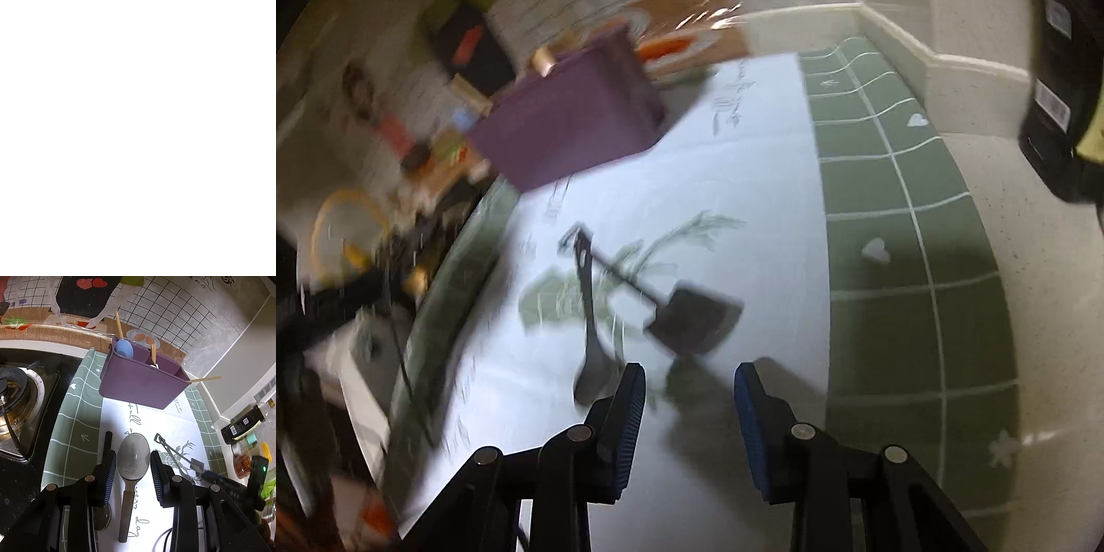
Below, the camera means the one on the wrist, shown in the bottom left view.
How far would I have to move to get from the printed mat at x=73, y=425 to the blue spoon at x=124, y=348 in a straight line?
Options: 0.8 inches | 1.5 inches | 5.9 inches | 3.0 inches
5.9 inches
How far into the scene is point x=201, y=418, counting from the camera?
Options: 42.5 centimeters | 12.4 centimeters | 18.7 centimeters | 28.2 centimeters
42.5 centimeters
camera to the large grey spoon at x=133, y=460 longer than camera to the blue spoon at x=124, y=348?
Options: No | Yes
No
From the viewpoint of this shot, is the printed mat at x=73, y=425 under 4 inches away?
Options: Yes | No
No
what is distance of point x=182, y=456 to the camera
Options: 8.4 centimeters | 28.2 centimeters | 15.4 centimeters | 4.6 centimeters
28.2 centimeters
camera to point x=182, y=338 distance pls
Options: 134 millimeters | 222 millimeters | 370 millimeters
370 millimeters
